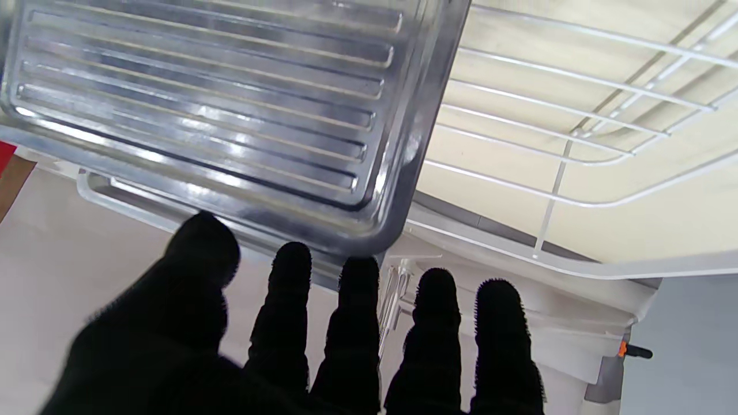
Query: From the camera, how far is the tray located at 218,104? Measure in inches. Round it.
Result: 5 in
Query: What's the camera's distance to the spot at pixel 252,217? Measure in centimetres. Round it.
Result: 13 cm
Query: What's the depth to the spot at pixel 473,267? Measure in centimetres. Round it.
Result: 50 cm
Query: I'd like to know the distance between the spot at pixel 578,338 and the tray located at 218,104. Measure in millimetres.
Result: 557 mm
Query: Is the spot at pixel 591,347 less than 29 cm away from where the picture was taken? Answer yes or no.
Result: no
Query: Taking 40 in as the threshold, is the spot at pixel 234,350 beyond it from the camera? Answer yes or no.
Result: no
